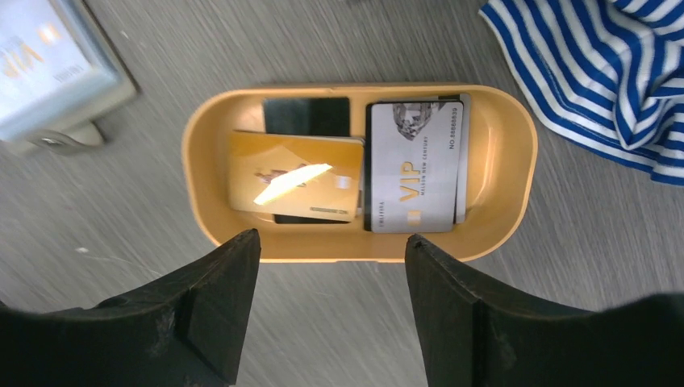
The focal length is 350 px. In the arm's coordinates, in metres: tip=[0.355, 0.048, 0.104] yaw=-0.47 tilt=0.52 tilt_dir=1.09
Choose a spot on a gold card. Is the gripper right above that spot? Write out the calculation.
Gold card: pixel (293, 172)
Going straight down, the gripper lands at: (331, 181)
Error right in the picture ≈ -0.025 m
Error up in the picture ≈ 0.007 m
Picture right, in the arm's axes = (cos(yaw), sin(yaw)) = (cos(-0.47), sin(-0.47)) = (0.892, -0.453)
Picture up, in the arm's axes = (-sin(yaw), cos(yaw)) = (0.453, 0.892)
Move = error right * picture right + error up * picture up = -0.025 * (0.892, -0.453) + 0.007 * (0.453, 0.892) = (-0.019, 0.018) m
New position = tip + move = (0.355, 0.048) + (-0.019, 0.018) = (0.336, 0.066) m
Distance to move = sqrt((-0.019)^2 + 0.018^2) = 0.026 m
Lined up (within 0.02 m)? 0.026 >= 0.02, so no
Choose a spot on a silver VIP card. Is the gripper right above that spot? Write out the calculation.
Silver VIP card: pixel (414, 128)
Going straight down, the gripper lands at: (331, 181)
Error right in the picture ≈ 0.051 m
Error up in the picture ≈ 0.035 m
Picture right, in the arm's axes = (cos(yaw), sin(yaw)) = (cos(-0.47), sin(-0.47)) = (0.892, -0.453)
Picture up, in the arm's axes = (-sin(yaw), cos(yaw)) = (0.453, 0.892)
Move = error right * picture right + error up * picture up = 0.051 * (0.892, -0.453) + 0.035 * (0.453, 0.892) = (0.061, 0.008) m
New position = tip + move = (0.355, 0.048) + (0.061, 0.008) = (0.416, 0.056) m
Distance to move = sqrt(0.061^2 + 0.008^2) = 0.062 m
Lined up (within 0.02 m)? 0.062 >= 0.02, so no
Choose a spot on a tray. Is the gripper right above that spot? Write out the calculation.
Tray: pixel (502, 156)
Going straight down, the gripper lands at: (331, 181)
Error right in the picture ≈ 0.105 m
Error up in the picture ≈ 0.018 m
Picture right, in the arm's axes = (cos(yaw), sin(yaw)) = (cos(-0.47), sin(-0.47)) = (0.892, -0.453)
Picture up, in the arm's axes = (-sin(yaw), cos(yaw)) = (0.453, 0.892)
Move = error right * picture right + error up * picture up = 0.105 * (0.892, -0.453) + 0.018 * (0.453, 0.892) = (0.102, -0.032) m
New position = tip + move = (0.355, 0.048) + (0.102, -0.032) = (0.457, 0.016) m
Distance to move = sqrt(0.102^2 + (-0.032)^2) = 0.107 m
Lined up (within 0.02 m)? 0.107 >= 0.02, so no
